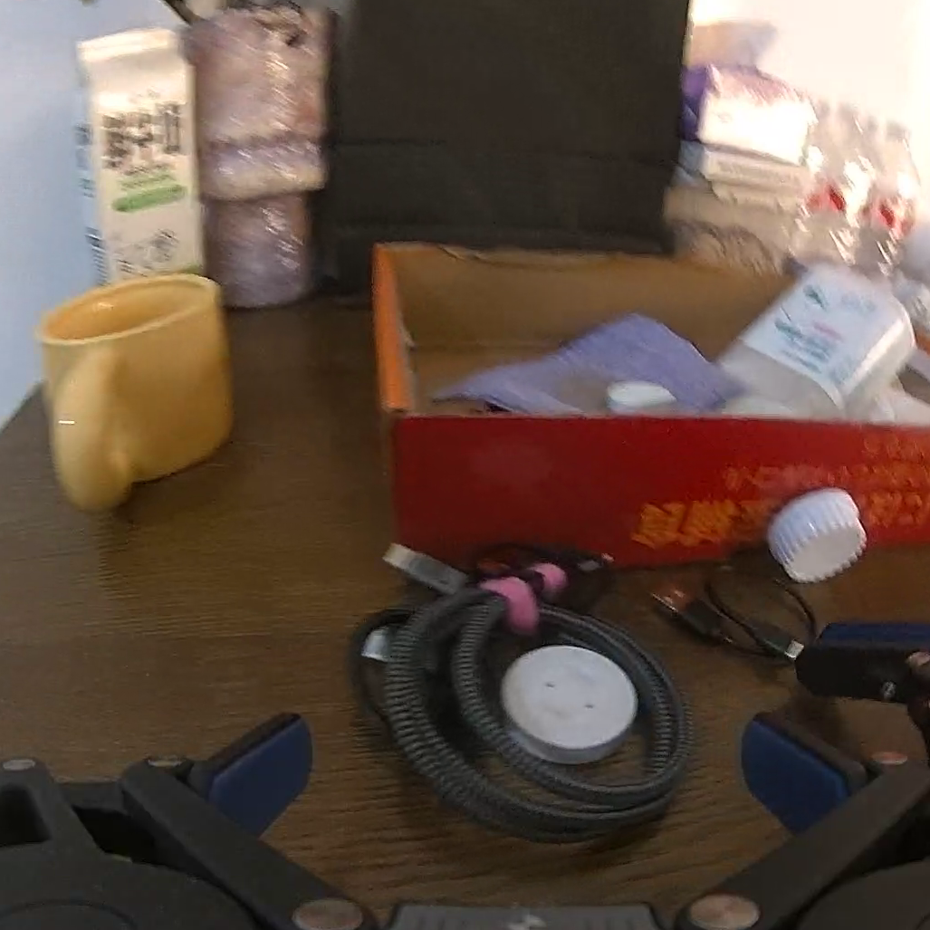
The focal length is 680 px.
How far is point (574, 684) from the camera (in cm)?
20.5
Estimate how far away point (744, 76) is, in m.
0.403
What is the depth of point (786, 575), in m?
0.271
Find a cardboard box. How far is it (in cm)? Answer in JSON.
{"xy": [647, 490], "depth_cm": 23.9}
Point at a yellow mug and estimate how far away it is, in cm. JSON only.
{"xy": [138, 367], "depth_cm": 25.1}
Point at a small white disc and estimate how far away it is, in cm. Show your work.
Position in the image: (570, 702)
Edge pixels: (503, 704), (637, 704)
Size in the image = 637 - 503 = 134 px
True size ≈ 4.1 cm
Distance from the camera = focal length · true size / size in the image = 680 · 4.1 / 134 = 20.8 cm
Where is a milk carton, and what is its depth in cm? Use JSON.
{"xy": [133, 142], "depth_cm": 33.1}
